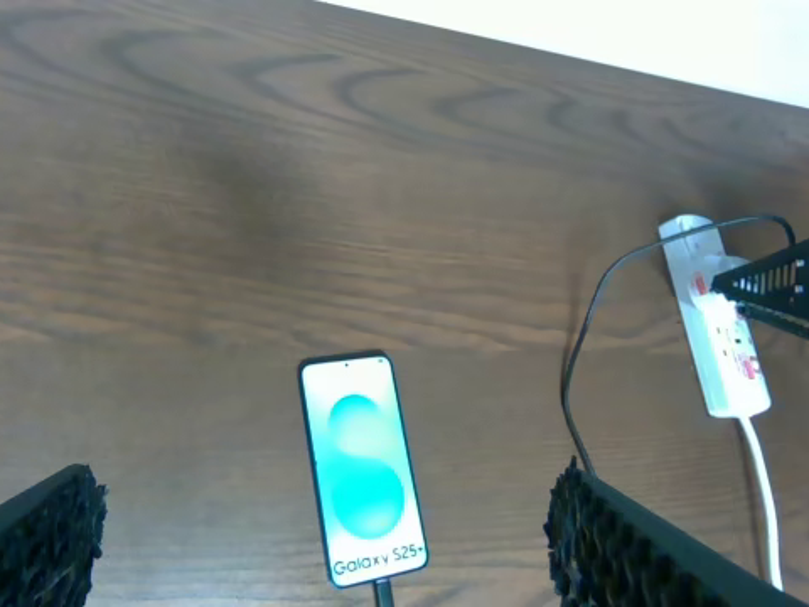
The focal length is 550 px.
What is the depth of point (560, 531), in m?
0.094
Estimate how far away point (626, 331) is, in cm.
52.6
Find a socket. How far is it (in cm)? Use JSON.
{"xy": [718, 329], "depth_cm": 52.8}
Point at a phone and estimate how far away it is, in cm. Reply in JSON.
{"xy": [354, 427], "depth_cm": 40.7}
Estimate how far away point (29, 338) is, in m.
0.366
